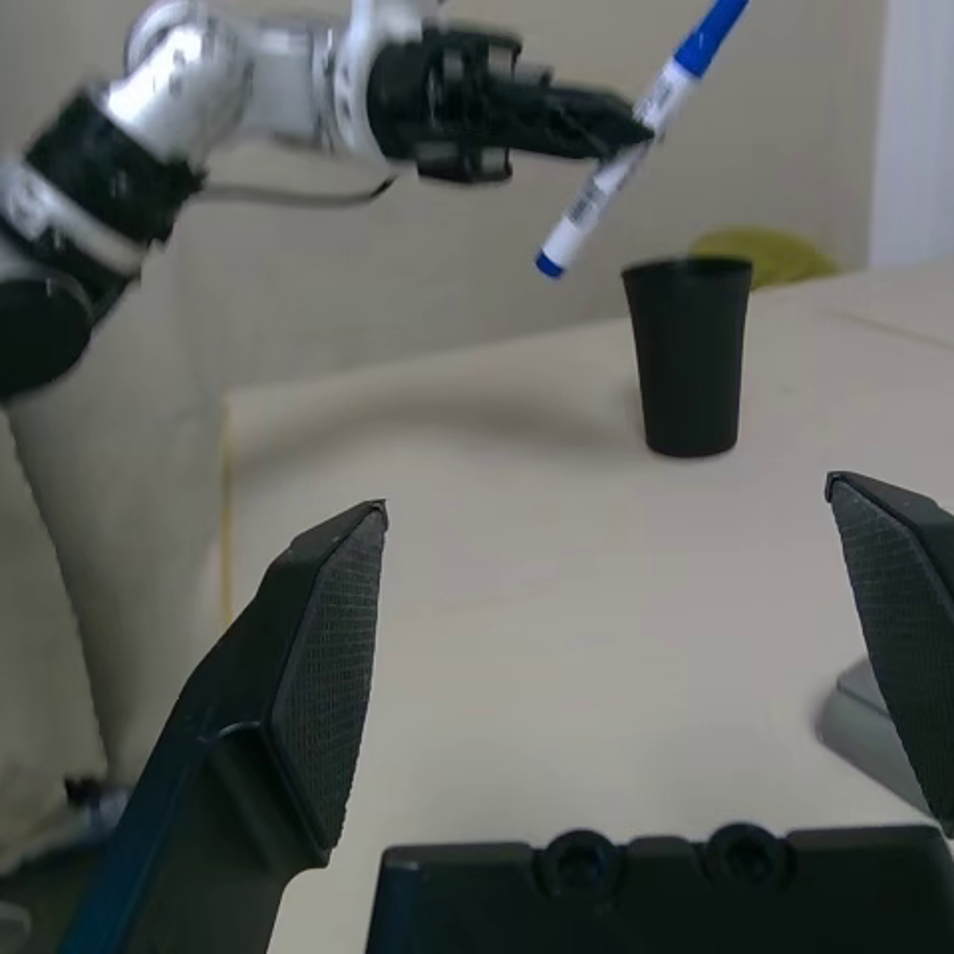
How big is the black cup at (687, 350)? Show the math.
Actual span ≈ 13.2 cm
Edges: (687, 259), (687, 456)
Apparent span = 456 - 259 = 197 px
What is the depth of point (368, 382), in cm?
73.4
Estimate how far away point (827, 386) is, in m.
0.63
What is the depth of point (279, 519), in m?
0.50
